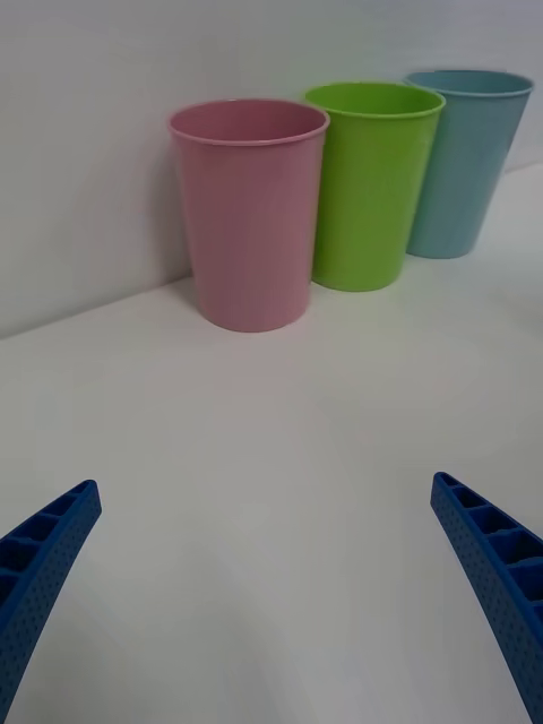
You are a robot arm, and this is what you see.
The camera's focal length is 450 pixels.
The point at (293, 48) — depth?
~525mm

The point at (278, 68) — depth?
~530mm

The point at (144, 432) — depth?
~436mm

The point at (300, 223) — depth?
~480mm

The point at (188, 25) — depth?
~458mm

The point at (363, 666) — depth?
~278mm

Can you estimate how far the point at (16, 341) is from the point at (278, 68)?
~460mm

